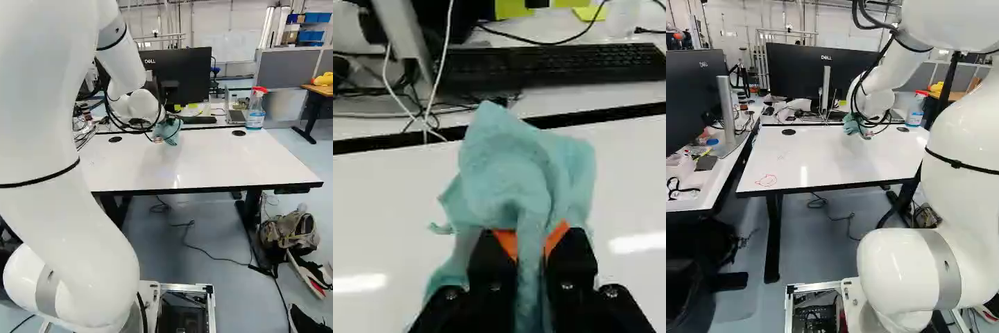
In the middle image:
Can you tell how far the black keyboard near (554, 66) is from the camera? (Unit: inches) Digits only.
20.1

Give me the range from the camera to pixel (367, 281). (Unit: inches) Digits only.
13.0

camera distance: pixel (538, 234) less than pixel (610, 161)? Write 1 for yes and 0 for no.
1

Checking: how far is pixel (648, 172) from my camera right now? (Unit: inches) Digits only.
15.4

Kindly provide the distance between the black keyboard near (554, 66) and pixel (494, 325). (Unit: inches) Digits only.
18.9

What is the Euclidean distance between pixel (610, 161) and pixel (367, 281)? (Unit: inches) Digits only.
13.7

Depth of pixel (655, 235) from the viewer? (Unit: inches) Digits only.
13.1

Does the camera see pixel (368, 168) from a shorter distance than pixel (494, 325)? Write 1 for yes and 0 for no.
0

